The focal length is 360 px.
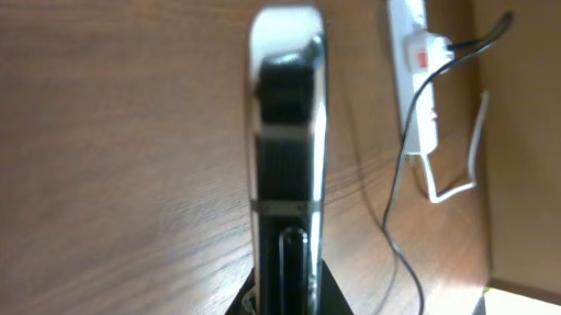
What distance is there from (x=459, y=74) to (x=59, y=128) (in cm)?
66.1

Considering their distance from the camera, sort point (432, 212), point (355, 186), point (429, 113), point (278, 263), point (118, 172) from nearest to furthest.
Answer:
1. point (278, 263)
2. point (118, 172)
3. point (355, 186)
4. point (429, 113)
5. point (432, 212)

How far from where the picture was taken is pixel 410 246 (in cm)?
48.4

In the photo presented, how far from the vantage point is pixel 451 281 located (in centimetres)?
60.4

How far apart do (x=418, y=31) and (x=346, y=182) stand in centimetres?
22.0

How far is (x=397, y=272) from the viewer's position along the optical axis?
0.455 m

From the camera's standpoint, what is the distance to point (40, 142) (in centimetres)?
18.1

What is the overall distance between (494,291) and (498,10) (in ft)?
2.042

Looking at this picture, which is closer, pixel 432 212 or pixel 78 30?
pixel 78 30

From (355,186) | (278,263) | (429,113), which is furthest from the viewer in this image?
(429,113)

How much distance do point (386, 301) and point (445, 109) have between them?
1.098 feet

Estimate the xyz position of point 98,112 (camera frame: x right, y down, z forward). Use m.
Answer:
(-0.100, -0.025, 0.201)

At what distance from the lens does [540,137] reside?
68.8 centimetres

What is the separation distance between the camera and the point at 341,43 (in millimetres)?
372

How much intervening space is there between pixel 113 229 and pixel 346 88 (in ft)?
0.860

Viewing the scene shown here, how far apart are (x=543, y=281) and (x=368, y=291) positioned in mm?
585

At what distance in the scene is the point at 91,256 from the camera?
7.77 inches

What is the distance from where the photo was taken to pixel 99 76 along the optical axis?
20.1 cm

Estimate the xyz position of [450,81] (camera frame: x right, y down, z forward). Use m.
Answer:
(0.302, -0.134, 0.613)

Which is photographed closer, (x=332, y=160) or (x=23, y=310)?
(x=23, y=310)

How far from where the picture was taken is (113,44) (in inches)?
8.15

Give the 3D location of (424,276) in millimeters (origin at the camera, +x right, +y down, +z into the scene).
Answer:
(212, 175, 517)
